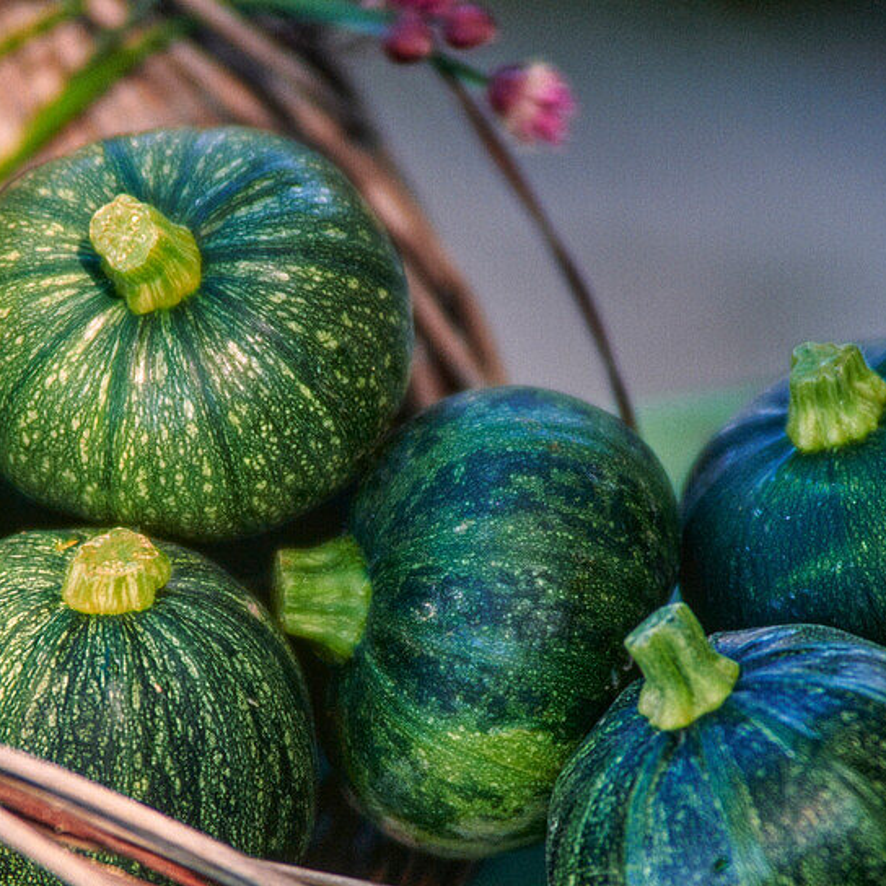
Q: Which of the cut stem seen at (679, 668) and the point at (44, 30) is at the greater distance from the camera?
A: The point at (44, 30)
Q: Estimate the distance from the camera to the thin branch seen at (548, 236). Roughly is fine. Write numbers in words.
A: Fifty-two centimetres
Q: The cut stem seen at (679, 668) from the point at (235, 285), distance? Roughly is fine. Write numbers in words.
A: Twelve centimetres
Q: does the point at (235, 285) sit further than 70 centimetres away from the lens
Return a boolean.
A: False
